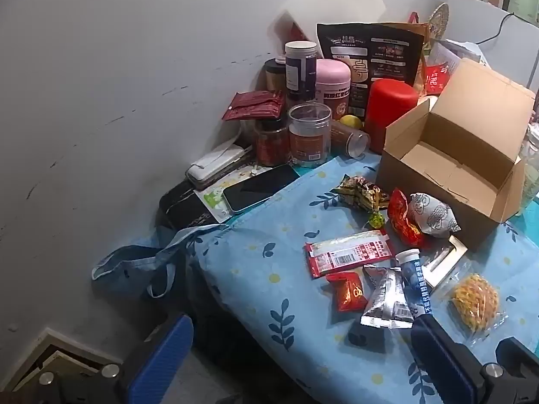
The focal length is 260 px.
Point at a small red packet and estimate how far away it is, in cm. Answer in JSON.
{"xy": [348, 291], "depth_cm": 33.6}
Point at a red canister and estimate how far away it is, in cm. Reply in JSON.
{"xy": [388, 112], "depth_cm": 45.9}
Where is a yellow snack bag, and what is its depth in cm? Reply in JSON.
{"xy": [475, 301], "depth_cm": 31.7}
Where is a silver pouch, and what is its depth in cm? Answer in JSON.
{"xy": [386, 299], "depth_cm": 30.2}
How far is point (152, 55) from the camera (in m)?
0.321
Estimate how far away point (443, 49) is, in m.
0.558
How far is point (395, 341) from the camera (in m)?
0.322
